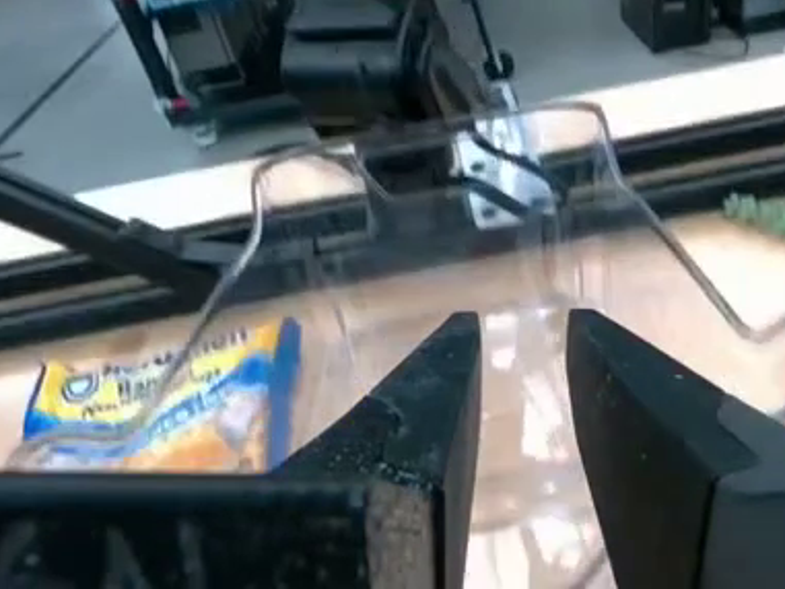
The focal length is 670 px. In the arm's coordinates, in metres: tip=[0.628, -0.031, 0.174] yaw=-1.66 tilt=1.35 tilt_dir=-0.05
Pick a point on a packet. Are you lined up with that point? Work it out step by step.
Packet: at (217, 427)
Spot straight below the gripper: below the picture
Gap right in the picture ≈ -0.146 m
Gap up in the picture ≈ 0.115 m
Picture right, in the arm's axes = (cos(yaw), sin(yaw)) = (cos(-1.66), sin(-1.66)) = (-0.089, -0.996)
Picture up, in the arm's axes = (-sin(yaw), cos(yaw)) = (0.996, -0.089)
Move = gap right × picture right + gap up × picture up = -0.146 × (-0.089, -0.996) + 0.115 × (0.996, -0.089) = (0.128, 0.135) m
Target = tip + move = (0.628, -0.031) + (0.128, 0.135) = (0.756, 0.104) m
Distance to move = √(0.128² + 0.135²) = 0.186 m
Lined up (within 0.02 m)? 0.186 ≥ 0.02, so no
